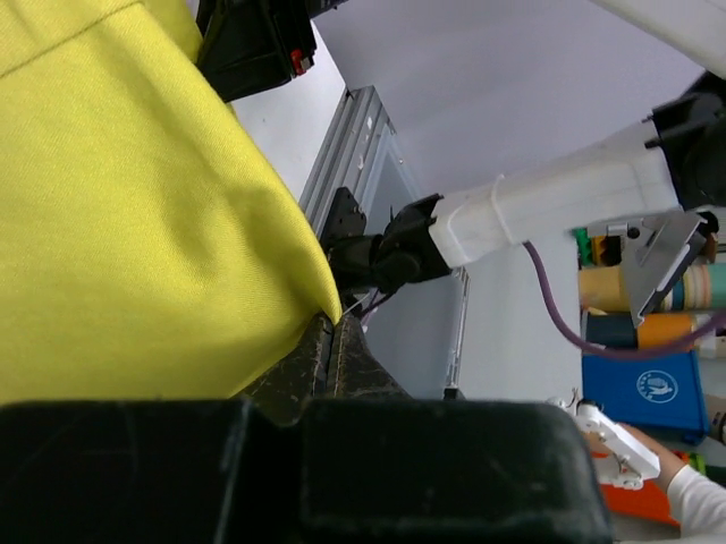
[request] Looking at this photo, what's the depth of the surface at (x=263, y=176)? (in cm)
[reply] ~12.5 centimetres
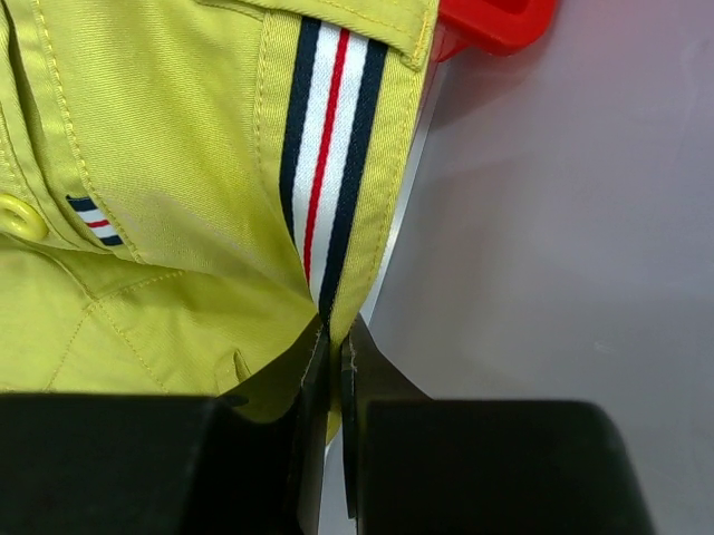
[request] Looking at this photo, what's the depth of the surface at (x=103, y=32)? (in cm)
[reply] ~9.6 centimetres
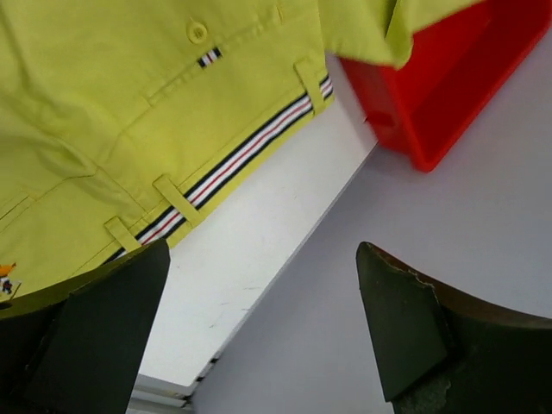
[request] Looking at this photo, what's the depth of the surface at (x=362, y=42)? (in cm)
[reply] ~28.1 centimetres
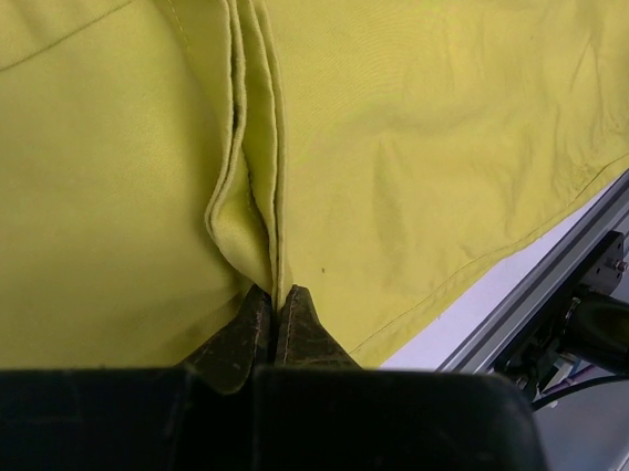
[request] Looking at this photo, what's the depth of the surface at (x=179, y=77)? (in cm)
[reply] ~13.4 centimetres
